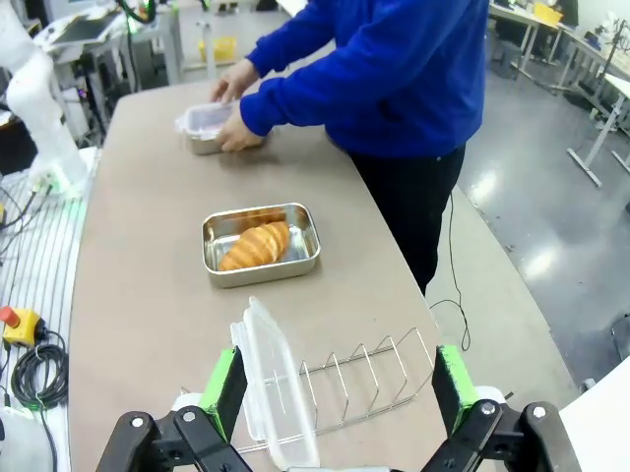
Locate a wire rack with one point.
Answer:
[364,379]

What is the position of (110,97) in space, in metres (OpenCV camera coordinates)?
(-1.448, -1.045, 2.084)

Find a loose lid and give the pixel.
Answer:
(271,393)

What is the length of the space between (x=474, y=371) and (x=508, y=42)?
4137mm

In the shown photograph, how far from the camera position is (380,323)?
54.2 centimetres

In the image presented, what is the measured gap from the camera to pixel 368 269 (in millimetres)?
603

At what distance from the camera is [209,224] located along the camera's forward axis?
1.935ft

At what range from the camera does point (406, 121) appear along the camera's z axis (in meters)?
0.650

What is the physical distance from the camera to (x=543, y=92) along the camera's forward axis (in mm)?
3434

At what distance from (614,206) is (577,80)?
97.48 inches

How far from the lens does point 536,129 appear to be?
2.775 m

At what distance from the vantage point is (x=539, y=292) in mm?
1665

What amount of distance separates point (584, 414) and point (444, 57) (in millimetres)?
667

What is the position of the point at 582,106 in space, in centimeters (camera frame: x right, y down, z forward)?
(339.4, -176.5, 338.2)

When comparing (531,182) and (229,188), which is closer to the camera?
(229,188)

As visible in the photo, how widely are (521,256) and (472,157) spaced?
88.2 cm

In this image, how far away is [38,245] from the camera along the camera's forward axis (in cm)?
75.5

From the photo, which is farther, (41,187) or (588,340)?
(588,340)
